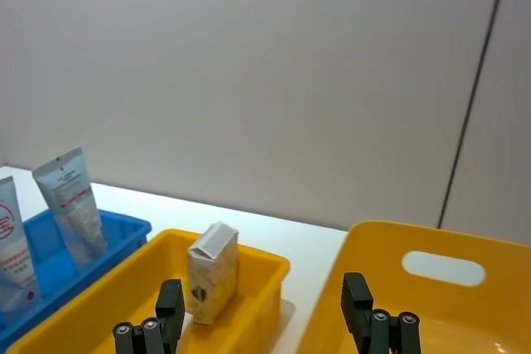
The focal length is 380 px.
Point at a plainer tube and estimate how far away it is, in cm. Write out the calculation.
Location: (73, 200)
Edges: (55, 219), (95, 200)
Apparent size = √((95 − 55)² + (219 − 200)²) = 44 px
Real size ≈ 5.4 cm
Distance from the camera = focal length × real size / apparent size = 380 × 5.4 / 44 = 46.6 cm
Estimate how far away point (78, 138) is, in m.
0.758
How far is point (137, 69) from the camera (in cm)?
62.3
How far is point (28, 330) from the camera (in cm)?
36.1
